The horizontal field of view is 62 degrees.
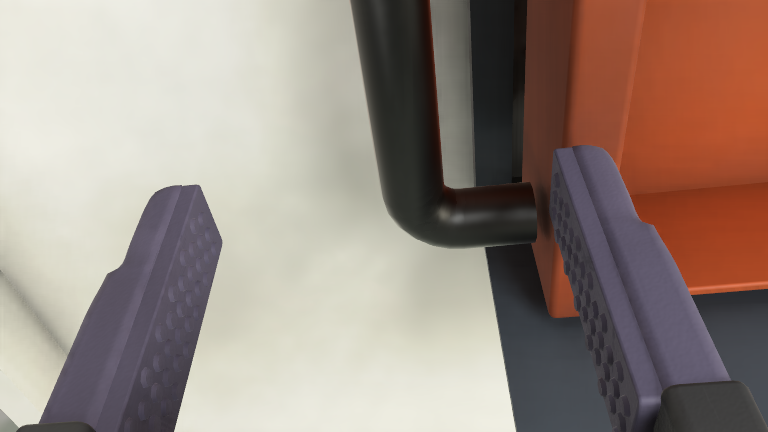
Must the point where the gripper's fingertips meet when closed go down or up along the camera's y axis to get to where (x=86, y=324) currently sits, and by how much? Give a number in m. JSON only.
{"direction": "down", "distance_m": 0.021}

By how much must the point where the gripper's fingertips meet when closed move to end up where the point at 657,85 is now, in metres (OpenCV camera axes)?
(0.075, -0.031, 0.042)

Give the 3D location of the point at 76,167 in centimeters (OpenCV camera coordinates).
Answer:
(-10.7, -1.7, 22.2)

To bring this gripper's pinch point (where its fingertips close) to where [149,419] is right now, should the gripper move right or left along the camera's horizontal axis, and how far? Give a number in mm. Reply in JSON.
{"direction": "left", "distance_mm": 34}

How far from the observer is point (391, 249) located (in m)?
0.25

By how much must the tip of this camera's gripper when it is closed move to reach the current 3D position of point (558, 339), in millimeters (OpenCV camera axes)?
(49, 37, 44)

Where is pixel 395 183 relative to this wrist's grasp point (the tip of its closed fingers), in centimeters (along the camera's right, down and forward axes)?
(0.4, -0.4, 2.0)

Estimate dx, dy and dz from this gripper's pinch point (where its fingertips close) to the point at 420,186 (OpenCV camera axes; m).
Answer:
(0.010, -0.003, 0.020)

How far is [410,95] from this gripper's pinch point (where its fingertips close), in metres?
0.02

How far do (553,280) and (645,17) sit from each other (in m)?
0.07

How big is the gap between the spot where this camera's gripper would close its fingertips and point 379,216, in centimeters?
10.8

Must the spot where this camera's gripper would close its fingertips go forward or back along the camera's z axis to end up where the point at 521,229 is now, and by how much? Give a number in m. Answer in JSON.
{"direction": "forward", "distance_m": 0.029}

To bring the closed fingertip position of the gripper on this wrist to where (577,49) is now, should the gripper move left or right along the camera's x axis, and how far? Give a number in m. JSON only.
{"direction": "right", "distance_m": 0.037}

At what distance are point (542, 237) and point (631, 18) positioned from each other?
0.229 feet

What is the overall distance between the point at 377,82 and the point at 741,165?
0.12 m

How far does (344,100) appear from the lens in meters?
0.20

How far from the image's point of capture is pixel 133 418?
92mm

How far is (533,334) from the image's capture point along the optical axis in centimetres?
17.6

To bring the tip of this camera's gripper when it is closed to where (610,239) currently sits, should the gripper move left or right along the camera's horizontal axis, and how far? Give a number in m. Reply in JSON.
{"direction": "right", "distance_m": 0.037}

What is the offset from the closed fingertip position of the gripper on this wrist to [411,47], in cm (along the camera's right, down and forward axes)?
(0.7, -3.0, -0.3)
